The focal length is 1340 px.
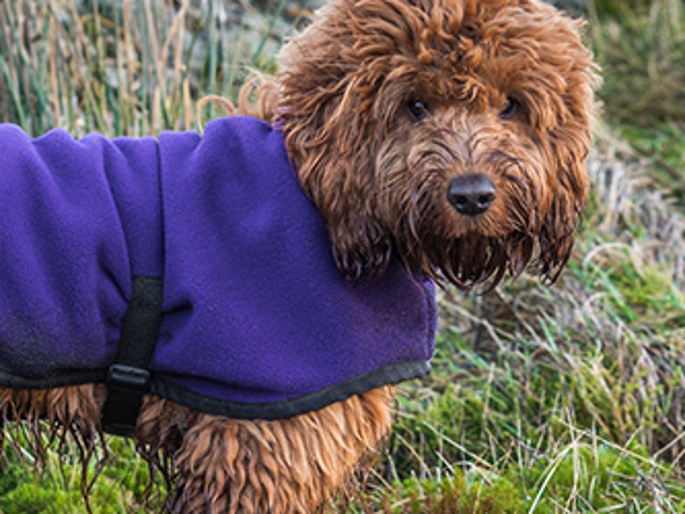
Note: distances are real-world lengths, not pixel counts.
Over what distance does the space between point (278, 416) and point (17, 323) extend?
0.57 meters

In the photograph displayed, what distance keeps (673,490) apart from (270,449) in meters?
1.41

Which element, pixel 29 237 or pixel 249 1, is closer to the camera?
pixel 29 237

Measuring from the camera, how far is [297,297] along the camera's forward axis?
2.78m

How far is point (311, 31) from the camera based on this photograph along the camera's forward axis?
2.85 metres

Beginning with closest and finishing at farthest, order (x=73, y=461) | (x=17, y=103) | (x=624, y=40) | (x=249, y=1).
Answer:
1. (x=73, y=461)
2. (x=17, y=103)
3. (x=249, y=1)
4. (x=624, y=40)

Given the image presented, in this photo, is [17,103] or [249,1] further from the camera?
[249,1]

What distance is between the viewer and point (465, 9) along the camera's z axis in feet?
8.88

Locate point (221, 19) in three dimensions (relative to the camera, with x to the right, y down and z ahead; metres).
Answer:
(-0.51, -0.99, 5.59)

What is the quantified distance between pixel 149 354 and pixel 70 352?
17 cm

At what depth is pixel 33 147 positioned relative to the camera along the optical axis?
9.27 feet

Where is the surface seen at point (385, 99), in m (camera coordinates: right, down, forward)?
(0.08, -0.31, 2.71)

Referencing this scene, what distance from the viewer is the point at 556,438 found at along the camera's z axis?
13.7 feet

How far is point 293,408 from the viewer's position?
275 cm

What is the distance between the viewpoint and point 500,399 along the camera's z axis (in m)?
4.38

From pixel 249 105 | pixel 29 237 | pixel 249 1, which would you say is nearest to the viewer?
pixel 29 237

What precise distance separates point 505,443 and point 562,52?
1.80 meters

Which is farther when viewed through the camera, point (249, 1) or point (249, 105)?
point (249, 1)

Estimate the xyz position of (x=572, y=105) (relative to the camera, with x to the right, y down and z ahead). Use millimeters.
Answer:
(475, -312, 2832)

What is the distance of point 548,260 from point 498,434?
1521mm

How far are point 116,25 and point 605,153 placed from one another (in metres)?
2.51

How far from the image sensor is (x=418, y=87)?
2.70 m

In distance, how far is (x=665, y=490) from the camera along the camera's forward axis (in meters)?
3.67
